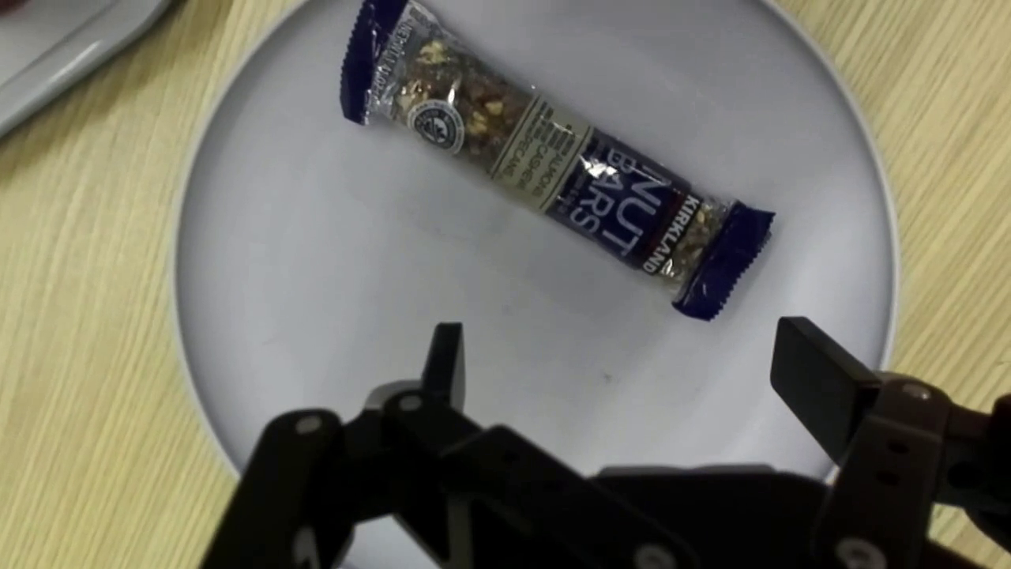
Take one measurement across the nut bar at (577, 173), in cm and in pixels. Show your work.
Real span ≈ 16.0 cm
Edge pixels: (350, 41), (744, 270)
Span in the image = √((744 - 350)² + (270 - 41)²) = 456 px
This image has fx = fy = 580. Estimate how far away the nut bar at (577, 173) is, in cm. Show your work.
Depth = focal length · real span / span in the image = 580 · 16.0 / 456 = 20.4 cm
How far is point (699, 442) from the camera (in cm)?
23.2
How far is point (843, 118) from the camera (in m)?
0.20
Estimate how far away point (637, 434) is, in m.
0.23
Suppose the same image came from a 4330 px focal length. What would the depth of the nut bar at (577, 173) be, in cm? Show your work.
Depth = focal length · real span / span in the image = 4330 · 16.0 / 456 = 151.9 cm
